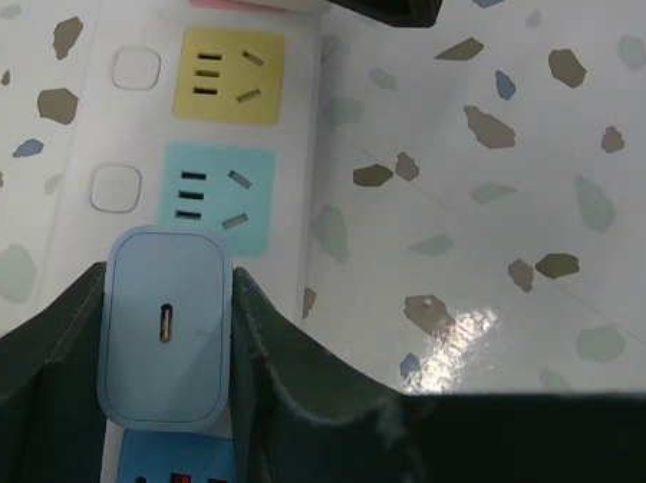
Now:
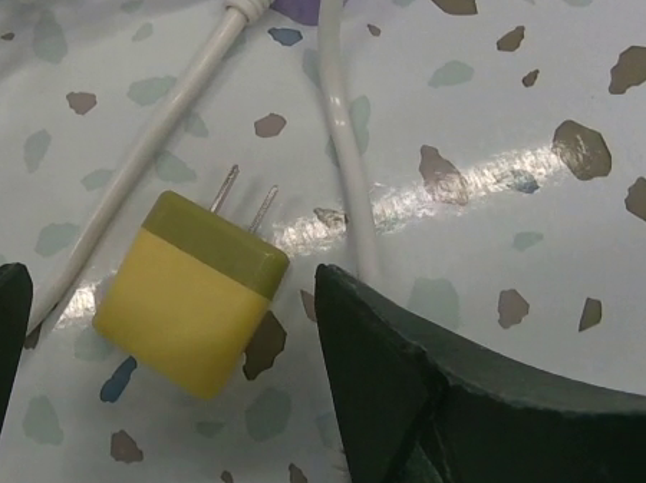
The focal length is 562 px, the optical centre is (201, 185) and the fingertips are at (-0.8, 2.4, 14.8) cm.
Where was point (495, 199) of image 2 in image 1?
[21, 169]
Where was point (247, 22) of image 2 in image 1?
out of view
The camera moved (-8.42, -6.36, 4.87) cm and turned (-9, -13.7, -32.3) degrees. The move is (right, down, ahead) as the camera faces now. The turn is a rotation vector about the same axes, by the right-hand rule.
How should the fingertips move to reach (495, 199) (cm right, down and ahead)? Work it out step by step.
In image 1: (21, 169)
Lens distortion: small
With the camera's turn undone = (21, 169) rotated by (9, 13.7, 32.3) degrees = (211, 30)
Shift in x = 211 - 495 = -284 px
Pixels from centre = 211 - 201 = 10 px
Depth = (focal length * move right - pixels from centre * move ahead) / shift = (562 * (-8.42) - 10 * 4.87) / (-284) = (-4732.04 - 48.7) / (-284) = -4780.74 / (-284) = 16.8 cm
Right of the camera = (x - centre x) * depth / focal length = (495 - 201) * 16.8 / 562 = 8.8 cm
Down from the camera = (y - centre y) * depth / focal length = (199 - 185) * 16.8 / 562 = 0.4 cm
Offset = (right, down, depth) - fingertips = (8.8, 0.4, 16.8) - (-0.8, 2.4, 14.8) = (9.6, -2.0, 2.0) cm
Between the fingers? no
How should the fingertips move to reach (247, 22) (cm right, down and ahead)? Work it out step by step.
In image 1: out of view, so can't triangulate
Depth by eye ~ 18.2 cm
Right of the camera = (x - centre x) * depth / focal length = (247 - 201) * 18.2 / 562 = 1.5 cm
Down from the camera = (y - centre y) * depth / focal length = (22 - 185) * 18.2 / 562 = -5.3 cm
Offset = (right, down, depth) - fingertips = (1.5, -5.3, 18.2) - (-0.8, 2.4, 14.8) = (2.3, -7.7, 3.4) cm
Between the fingers? no
